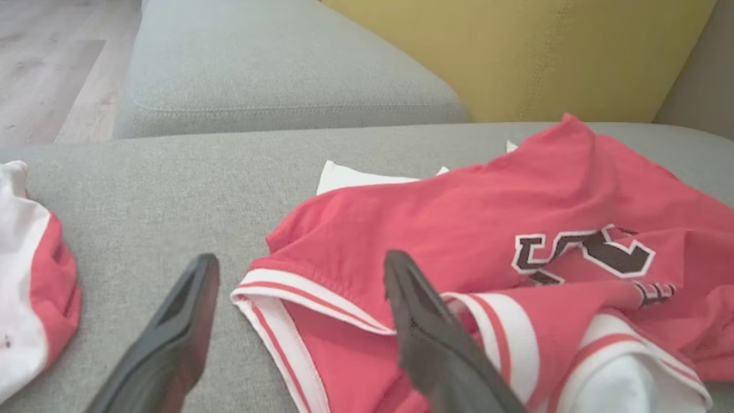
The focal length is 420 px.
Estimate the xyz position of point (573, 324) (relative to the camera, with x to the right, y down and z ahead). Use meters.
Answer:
(0.072, 0.042, 0.157)

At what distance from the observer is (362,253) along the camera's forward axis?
22.6cm

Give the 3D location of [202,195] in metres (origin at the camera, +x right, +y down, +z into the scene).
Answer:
(-0.122, -0.009, 0.299)

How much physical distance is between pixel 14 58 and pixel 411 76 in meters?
1.84

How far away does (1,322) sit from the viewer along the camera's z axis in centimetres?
16.5

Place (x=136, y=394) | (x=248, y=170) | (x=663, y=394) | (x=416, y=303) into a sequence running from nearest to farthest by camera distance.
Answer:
1. (x=136, y=394)
2. (x=416, y=303)
3. (x=663, y=394)
4. (x=248, y=170)

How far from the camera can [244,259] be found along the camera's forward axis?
0.808 feet

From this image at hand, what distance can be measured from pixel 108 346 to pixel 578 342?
0.20 metres

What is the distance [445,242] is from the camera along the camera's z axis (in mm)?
229

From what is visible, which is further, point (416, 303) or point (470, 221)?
point (470, 221)

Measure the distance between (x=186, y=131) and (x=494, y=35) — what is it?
51.2 cm

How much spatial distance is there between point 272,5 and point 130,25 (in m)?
1.70

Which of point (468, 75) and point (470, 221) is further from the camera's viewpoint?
point (468, 75)

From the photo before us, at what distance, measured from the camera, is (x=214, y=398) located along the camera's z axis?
17.4cm

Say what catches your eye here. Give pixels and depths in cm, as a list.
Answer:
- garment [479, 244]: 22.6 cm

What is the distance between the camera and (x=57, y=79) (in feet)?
4.76

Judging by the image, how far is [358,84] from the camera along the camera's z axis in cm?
66.7

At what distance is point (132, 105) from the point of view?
555 millimetres
